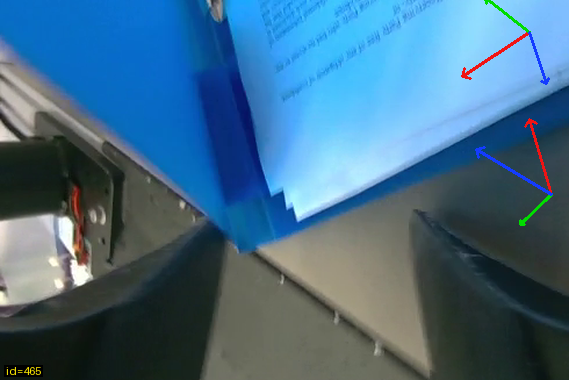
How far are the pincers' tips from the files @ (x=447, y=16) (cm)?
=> about 7.6 centimetres
